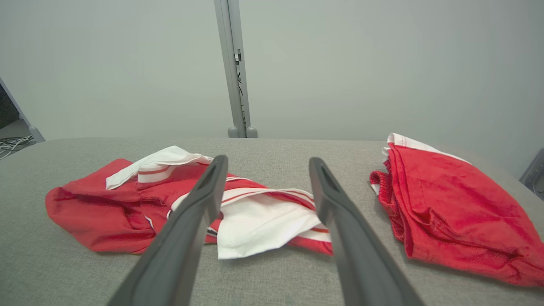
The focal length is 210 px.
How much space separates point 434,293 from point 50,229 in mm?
437

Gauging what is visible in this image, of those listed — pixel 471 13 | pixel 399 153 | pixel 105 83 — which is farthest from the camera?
pixel 105 83

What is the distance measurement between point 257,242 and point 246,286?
1.55 inches

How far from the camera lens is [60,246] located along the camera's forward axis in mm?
229

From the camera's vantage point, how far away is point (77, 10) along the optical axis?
60.7 cm

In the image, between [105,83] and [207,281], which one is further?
[105,83]

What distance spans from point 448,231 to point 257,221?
0.605 feet

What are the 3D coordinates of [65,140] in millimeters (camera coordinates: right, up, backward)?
(-515, 22, -498)

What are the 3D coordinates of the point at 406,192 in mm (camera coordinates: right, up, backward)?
(153, -48, -229)

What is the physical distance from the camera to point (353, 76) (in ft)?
1.976

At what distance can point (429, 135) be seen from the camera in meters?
0.662

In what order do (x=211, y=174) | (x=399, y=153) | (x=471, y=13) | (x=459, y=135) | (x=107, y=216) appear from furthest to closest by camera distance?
(x=459, y=135) > (x=471, y=13) > (x=399, y=153) > (x=107, y=216) > (x=211, y=174)

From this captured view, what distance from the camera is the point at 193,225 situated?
0.067 metres

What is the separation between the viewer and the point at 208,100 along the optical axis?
0.712 meters

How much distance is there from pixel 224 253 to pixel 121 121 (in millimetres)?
861

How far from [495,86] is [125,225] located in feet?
2.956

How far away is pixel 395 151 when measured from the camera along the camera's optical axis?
26.4 centimetres

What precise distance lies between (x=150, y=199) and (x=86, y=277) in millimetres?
97

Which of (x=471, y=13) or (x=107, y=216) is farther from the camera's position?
(x=471, y=13)

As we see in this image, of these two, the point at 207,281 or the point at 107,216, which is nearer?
the point at 207,281

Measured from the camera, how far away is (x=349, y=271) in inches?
2.39

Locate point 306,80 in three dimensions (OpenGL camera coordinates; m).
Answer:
(0.110, 0.214, -0.630)

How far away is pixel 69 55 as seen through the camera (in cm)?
69.3
